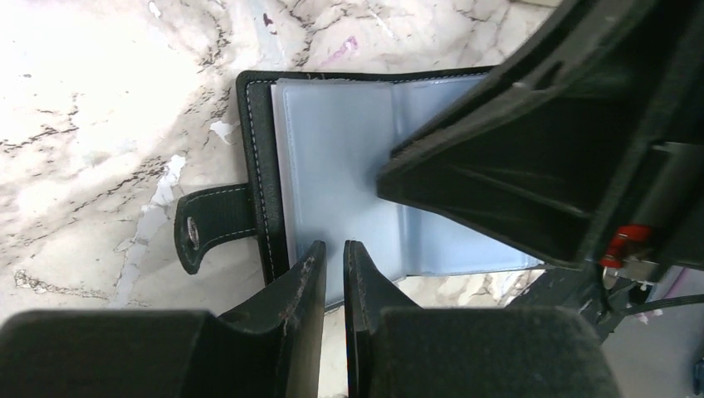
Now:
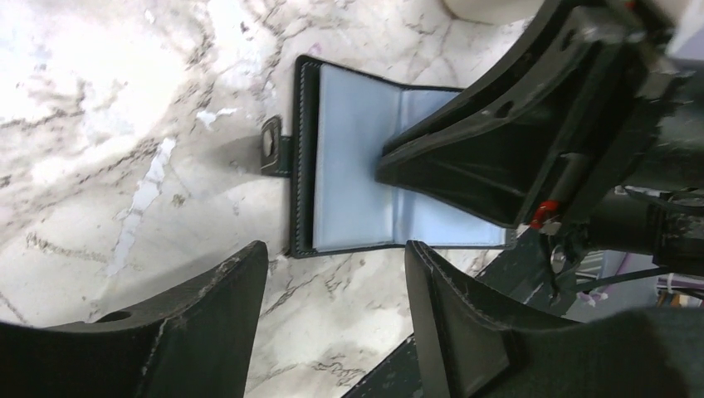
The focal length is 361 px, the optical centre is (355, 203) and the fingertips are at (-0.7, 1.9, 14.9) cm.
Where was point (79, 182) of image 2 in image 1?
[74, 210]
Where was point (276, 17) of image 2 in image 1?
[304, 6]
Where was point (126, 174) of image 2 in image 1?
[129, 199]
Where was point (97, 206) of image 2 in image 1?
[96, 236]
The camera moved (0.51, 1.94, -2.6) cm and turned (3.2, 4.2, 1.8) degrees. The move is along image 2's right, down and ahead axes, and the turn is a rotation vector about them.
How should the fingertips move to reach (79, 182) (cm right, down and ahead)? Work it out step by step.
Same point in image 1: (74, 210)
Lens distortion: small
Without the rotation = (74, 210) rotated by (-3.2, -4.2, -1.8) degrees = (28, 241)
Parallax in y = 241 - 182 = 59 px
Pixels from centre = 241 - 203 = 38 px
Depth = (focal length · move down - pixels from centre · move ahead) / parallax = (361 · 1.94 - 38 · (-2.6)) / 59 = (700.34 - (-98.8)) / 59 = 799.14 / 59 = 13.5 cm
Right of the camera ≈ -10.5 cm
Down from the camera ≈ -0.8 cm
Offset = (right, down, depth) - fingertips = (-10.5, -0.8, 13.5) - (-0.7, 1.9, 14.9) = (-9.8, -2.7, -1.4) cm
Between the fingers? no
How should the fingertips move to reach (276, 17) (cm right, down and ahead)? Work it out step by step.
Same point in image 1: (304, 6)
Lens distortion: small
Without the rotation = (304, 6) rotated by (-3.2, -4.2, -1.8) degrees = (273, 31)
Parallax in y = 31 - 17 = 14 px
Pixels from centre = 31 - 203 = -172 px
Depth = (focal length · move down - pixels from centre · move ahead) / parallax = (361 · 1.94 - (-172) · (-2.6)) / 14 = (700.34 - 447.2) / 14 = 253.14 / 14 = 18.1 cm
Right of the camera = (x - centre x) · depth / focal length = (276 - 355) · 18.1 / 361 = -4.0 cm
Down from the camera = (y - centre y) · depth / focal length = (17 - 203) · 18.1 / 361 = -9.3 cm
Offset = (right, down, depth) - fingertips = (-4.0, -9.3, 18.1) - (-0.7, 1.9, 14.9) = (-3.3, -11.2, 3.2) cm
Between the fingers? no
